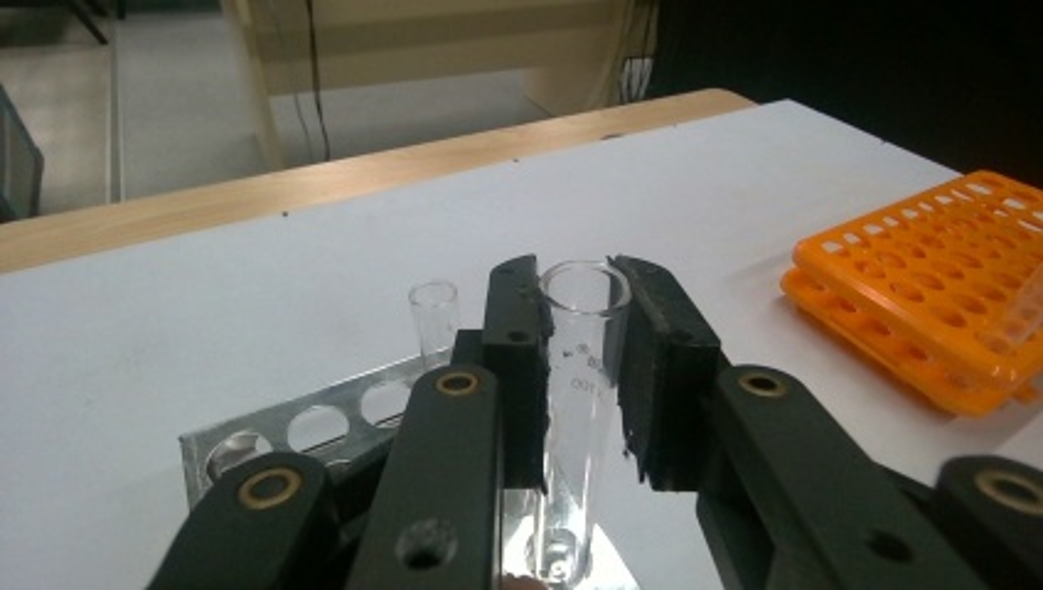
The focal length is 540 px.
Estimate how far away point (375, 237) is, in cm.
37.9
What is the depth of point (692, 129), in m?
0.564
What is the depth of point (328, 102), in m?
2.122
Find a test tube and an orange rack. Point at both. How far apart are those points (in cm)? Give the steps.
Test tube: at (431, 296), depth: about 16.9 cm
Orange rack: at (918, 279), depth: about 30.9 cm
Gap across the image: about 26.0 cm
Depth gap = 30.9 - 16.9 = 14.0 cm
Total distance = sqrt(gap across the image^2 + depth gap^2) = sqrt(26.0^2 + 14.0^2) = 29.5 cm
